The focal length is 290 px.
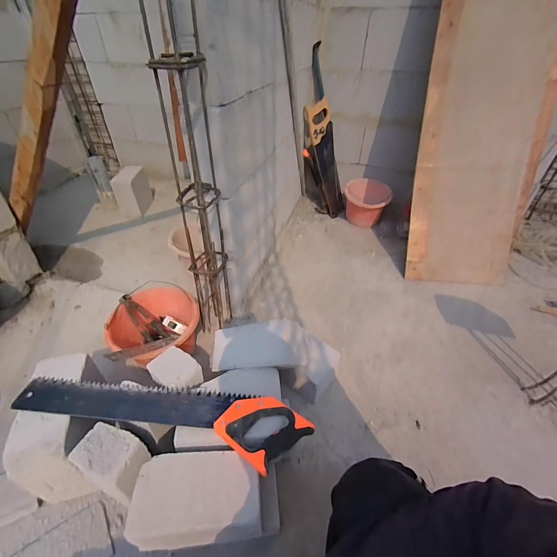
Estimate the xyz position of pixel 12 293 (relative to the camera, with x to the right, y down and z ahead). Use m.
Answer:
(-0.914, 0.050, 1.013)

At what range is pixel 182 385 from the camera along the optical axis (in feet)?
1.998

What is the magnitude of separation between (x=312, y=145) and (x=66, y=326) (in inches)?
48.82

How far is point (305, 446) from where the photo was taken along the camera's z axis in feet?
2.271

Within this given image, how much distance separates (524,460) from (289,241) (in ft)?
3.335

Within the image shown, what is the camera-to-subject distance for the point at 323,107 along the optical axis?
1.355m

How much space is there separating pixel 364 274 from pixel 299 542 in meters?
0.870

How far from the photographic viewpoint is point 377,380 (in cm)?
82.2

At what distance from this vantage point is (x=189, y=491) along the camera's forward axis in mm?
464

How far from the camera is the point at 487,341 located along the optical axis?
0.924 metres

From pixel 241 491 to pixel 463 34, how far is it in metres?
1.421

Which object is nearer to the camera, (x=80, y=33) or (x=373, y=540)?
(x=373, y=540)

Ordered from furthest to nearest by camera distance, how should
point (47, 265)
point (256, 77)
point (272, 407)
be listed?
point (47, 265), point (256, 77), point (272, 407)

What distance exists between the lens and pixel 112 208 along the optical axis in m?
1.564

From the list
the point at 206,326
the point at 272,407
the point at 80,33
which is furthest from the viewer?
the point at 80,33

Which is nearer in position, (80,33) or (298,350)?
(298,350)

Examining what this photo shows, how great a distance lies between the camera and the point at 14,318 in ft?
3.274

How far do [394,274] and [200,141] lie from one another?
2.879ft

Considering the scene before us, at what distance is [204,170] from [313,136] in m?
0.838

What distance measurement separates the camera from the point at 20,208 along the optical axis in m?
0.990

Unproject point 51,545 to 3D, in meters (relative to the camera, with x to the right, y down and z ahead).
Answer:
(-0.422, 0.498, 0.549)

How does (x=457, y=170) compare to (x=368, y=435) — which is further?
(x=457, y=170)

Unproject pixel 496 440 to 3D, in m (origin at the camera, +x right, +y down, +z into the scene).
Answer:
(0.520, 0.387, 0.703)
